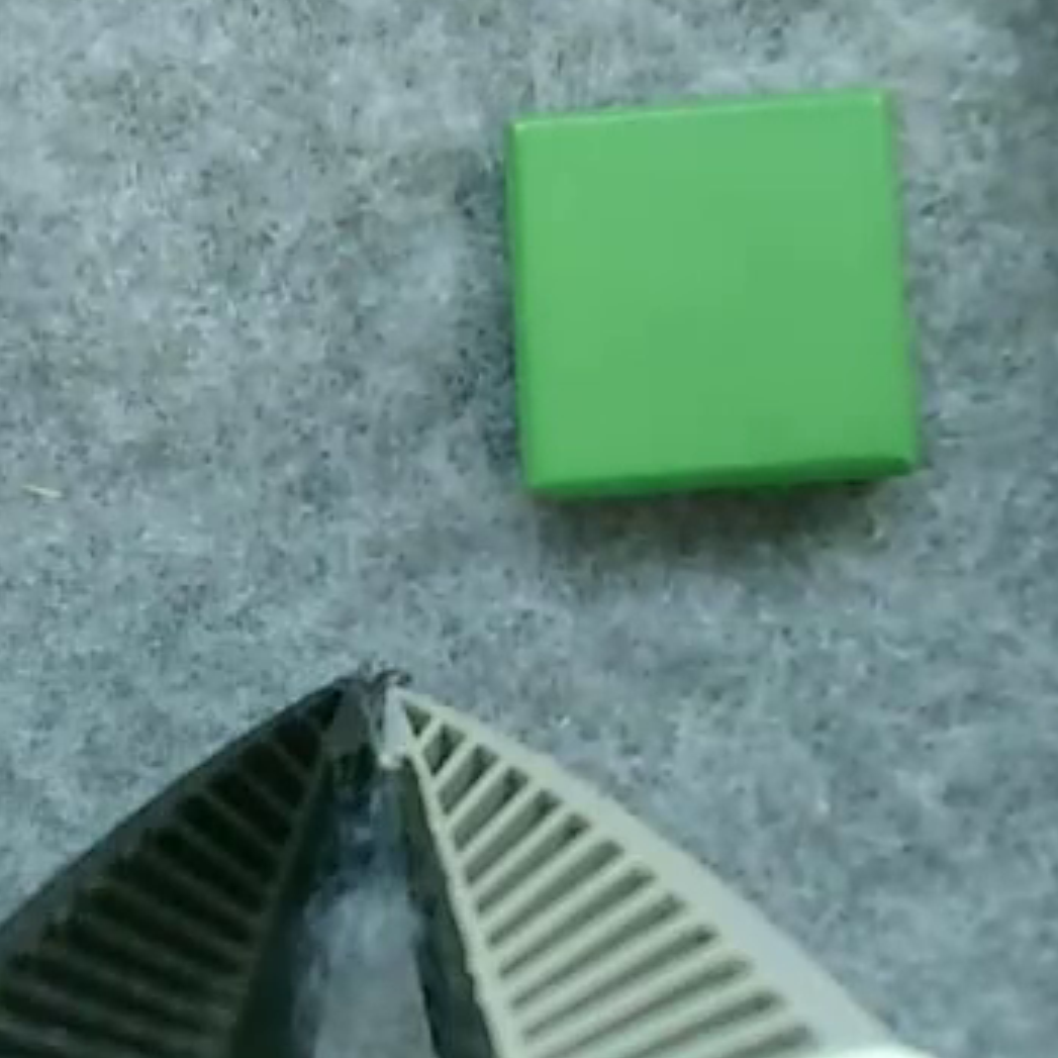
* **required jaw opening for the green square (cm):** 3
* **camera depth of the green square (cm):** 12
